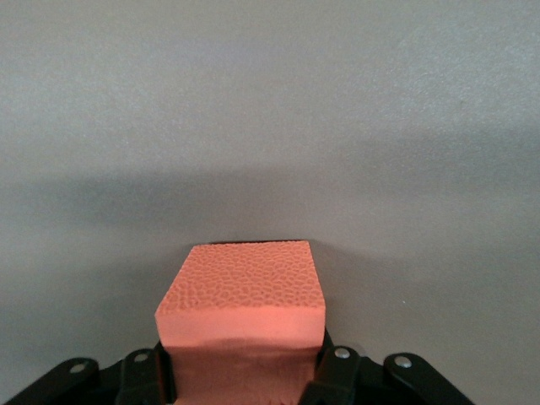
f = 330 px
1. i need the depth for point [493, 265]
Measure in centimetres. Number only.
16.1
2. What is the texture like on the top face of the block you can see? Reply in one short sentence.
It has a bumpy, pebbled texture.
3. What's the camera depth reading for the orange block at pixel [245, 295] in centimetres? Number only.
12.1
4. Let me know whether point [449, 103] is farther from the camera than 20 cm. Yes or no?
no
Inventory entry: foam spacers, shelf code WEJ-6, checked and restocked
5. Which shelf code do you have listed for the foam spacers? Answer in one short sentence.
The shelf code for the foam spacers is WEJ-6.
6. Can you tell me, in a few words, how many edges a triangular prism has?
Nine edges
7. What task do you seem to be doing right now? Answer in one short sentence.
I seem to be gripping an orange block, perhaps to pick it up or put it down.
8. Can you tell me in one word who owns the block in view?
Unknown
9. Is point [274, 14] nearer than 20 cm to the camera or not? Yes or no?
yes
